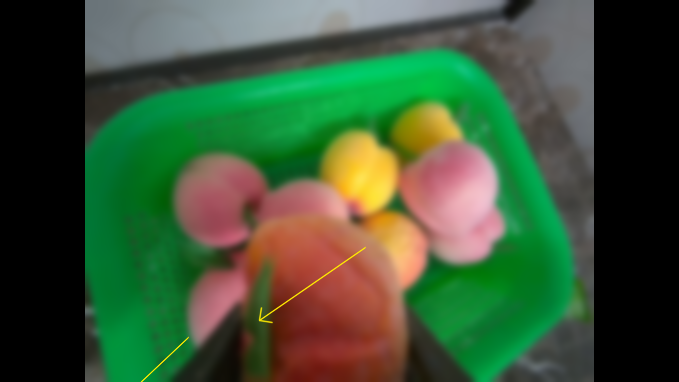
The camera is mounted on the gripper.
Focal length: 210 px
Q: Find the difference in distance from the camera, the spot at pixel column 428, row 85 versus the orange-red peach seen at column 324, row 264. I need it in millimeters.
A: 188
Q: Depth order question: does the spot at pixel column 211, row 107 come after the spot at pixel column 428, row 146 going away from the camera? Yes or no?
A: no
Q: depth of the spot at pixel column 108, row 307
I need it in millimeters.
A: 108
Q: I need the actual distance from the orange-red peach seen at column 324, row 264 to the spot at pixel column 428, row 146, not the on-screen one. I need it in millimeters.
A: 213
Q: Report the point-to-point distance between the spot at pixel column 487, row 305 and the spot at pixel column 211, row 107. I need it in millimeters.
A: 305
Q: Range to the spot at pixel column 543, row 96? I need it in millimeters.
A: 448
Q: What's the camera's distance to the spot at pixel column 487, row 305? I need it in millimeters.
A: 230
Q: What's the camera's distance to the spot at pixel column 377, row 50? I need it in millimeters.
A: 338
